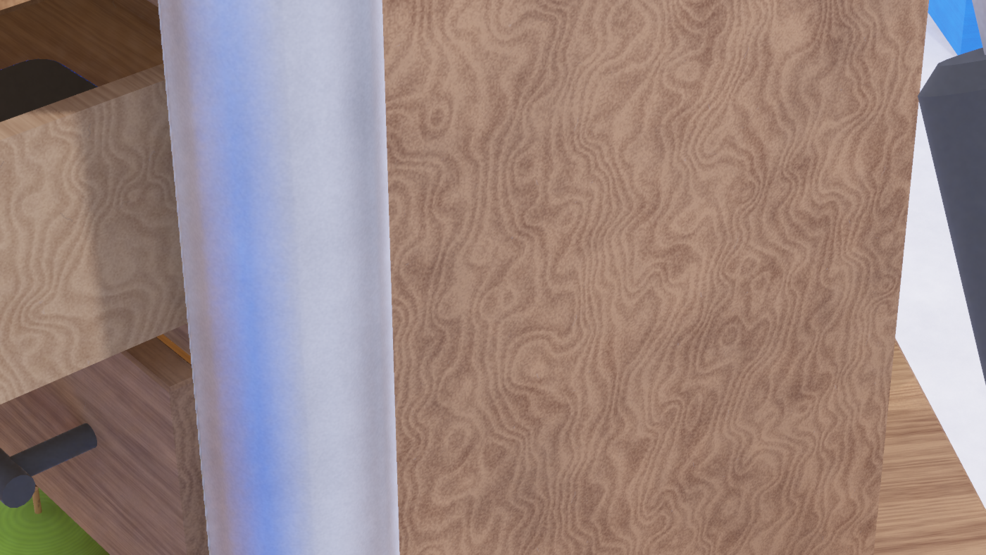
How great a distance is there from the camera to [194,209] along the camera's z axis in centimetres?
49.7

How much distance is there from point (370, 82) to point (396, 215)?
149 millimetres

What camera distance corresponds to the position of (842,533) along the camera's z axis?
854mm

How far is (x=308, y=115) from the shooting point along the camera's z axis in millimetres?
477

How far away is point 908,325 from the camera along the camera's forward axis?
6.992 feet

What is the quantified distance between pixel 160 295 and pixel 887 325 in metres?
0.299

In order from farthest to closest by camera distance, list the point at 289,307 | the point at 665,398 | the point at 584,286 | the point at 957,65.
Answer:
1. the point at 665,398
2. the point at 584,286
3. the point at 289,307
4. the point at 957,65

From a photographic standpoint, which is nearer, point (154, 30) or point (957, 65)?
point (957, 65)

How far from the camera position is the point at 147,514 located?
0.680 meters

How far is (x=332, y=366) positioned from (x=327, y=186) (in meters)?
0.047

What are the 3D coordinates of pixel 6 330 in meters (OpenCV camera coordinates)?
(-0.125, 0.014, 0.593)

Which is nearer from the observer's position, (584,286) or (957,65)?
(957,65)

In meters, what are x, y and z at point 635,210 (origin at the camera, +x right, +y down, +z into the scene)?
(0.043, -0.020, 0.697)

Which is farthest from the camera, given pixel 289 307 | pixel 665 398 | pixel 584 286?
pixel 665 398

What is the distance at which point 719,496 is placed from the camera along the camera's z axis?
0.791m

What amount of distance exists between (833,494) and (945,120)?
0.585 meters

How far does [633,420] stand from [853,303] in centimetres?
10.2

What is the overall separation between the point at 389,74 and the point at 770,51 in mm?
150

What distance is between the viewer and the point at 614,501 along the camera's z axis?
753 mm

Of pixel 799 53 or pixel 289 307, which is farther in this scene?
pixel 799 53

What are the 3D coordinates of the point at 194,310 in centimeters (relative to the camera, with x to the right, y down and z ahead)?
(-6.7, 0.7, 51.6)

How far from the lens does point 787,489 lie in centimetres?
81.7

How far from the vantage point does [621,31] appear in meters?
0.659
